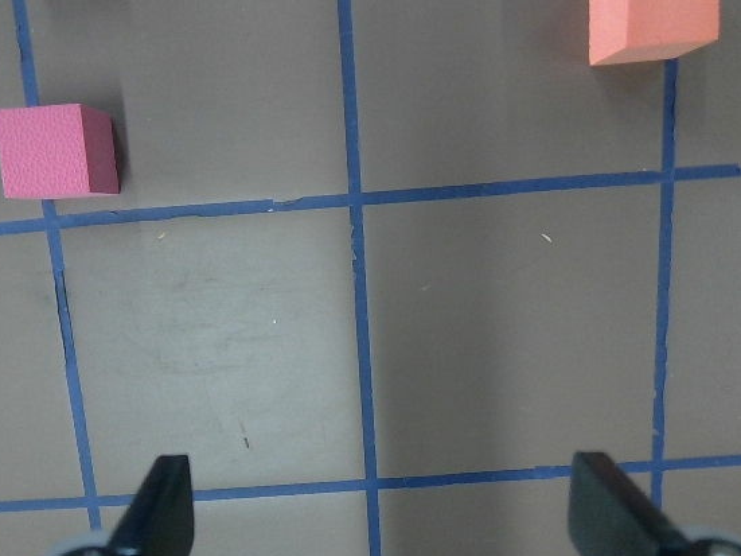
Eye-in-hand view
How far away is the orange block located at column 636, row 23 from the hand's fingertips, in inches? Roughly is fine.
15 inches
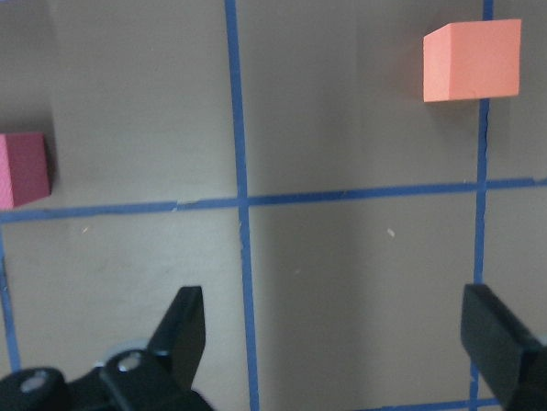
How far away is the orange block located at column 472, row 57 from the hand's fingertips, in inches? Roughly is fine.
10 inches
